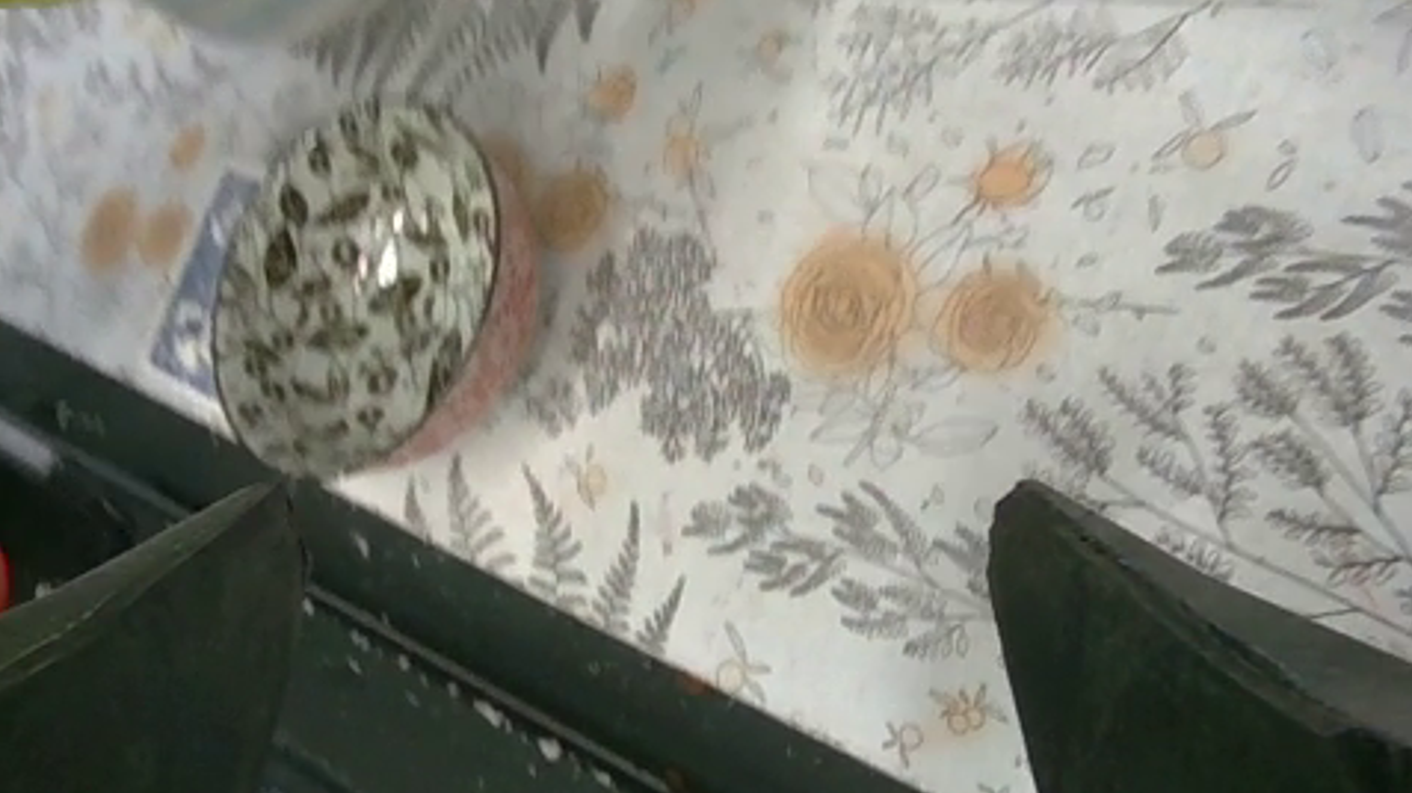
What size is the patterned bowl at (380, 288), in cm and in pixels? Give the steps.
Real size ~ 11.1 cm
Opposite edges: (372, 105), (372, 466)
Size in the image = 466 - 105 = 361 px
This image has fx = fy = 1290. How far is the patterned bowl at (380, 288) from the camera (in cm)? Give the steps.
Depth = focal length * real size / size in the image = 1290 * 11.1 / 361 = 39.7 cm
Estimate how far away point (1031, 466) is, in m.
0.310
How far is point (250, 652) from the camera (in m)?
0.131
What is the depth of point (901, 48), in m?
0.359
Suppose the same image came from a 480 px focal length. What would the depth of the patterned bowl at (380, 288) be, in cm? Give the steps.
Depth = focal length * real size / size in the image = 480 * 11.1 / 361 = 14.8 cm
